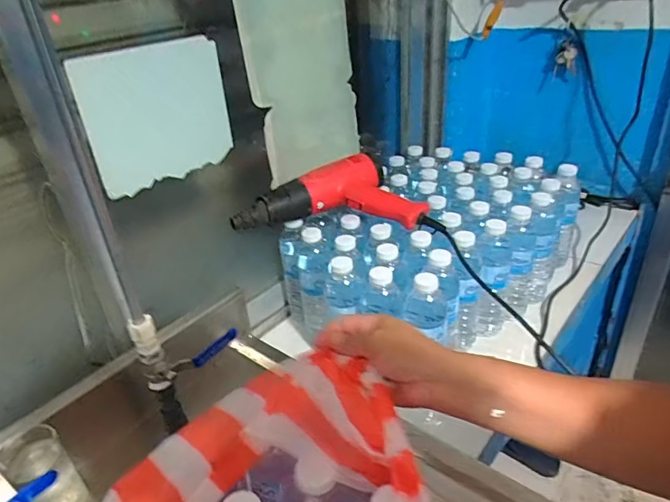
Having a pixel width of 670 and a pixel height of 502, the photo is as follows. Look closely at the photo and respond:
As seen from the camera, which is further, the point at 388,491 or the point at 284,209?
the point at 284,209

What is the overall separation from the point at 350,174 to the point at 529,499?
0.514m

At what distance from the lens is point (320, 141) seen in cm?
88.6

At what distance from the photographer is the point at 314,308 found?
31.84 inches

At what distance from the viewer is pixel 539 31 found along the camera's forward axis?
1068 millimetres

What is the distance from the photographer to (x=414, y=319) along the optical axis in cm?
72.8

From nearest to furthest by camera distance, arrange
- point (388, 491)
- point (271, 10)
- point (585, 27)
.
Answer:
point (388, 491) < point (271, 10) < point (585, 27)

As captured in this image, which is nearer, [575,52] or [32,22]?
[32,22]

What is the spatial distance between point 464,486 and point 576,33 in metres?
0.955

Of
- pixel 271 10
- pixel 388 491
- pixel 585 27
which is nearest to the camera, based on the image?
pixel 388 491

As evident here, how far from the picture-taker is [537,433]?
0.380 metres

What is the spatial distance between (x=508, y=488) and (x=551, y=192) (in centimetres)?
49.2

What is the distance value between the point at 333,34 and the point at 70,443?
2.456 ft

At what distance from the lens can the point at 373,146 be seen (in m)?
1.063

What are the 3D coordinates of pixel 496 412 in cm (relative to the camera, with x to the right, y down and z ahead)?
(13.0, 12.9, 38.6)

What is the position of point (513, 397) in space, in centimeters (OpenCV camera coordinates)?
(14.2, 11.6, 38.3)

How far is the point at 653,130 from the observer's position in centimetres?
105.8

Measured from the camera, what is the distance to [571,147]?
3.930 feet

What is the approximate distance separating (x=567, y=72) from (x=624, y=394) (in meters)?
0.923

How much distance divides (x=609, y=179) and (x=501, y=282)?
63.7 cm

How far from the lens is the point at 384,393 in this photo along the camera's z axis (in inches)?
15.50

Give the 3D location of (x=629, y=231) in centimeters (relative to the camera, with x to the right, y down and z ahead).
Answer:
(69.2, -4.6, 114.2)

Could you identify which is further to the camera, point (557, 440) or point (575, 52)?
point (575, 52)
